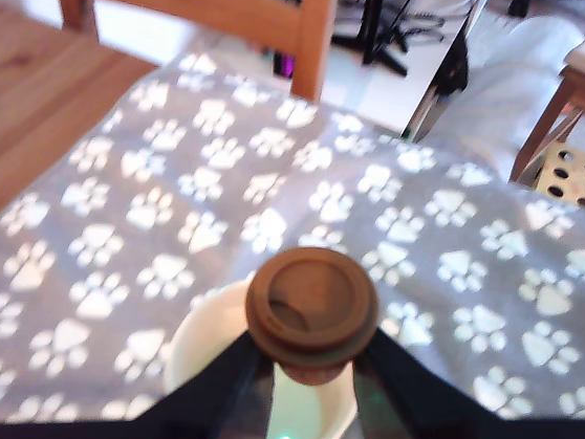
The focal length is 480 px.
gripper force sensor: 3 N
Operator: From the camera's point of view, is the coffee capsule at 311,305 or the point at 557,368 farther away?
Robot: The point at 557,368
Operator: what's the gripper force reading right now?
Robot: 3 newtons
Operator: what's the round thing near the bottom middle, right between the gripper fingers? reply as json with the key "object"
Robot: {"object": "brown capsule"}
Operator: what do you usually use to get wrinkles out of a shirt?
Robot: an iron
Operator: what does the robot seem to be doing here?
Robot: it seems to be moving a small item over a pale round container, maybe to drop it in or after picking it up.
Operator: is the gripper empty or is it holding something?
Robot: it's holding something between its fingers.
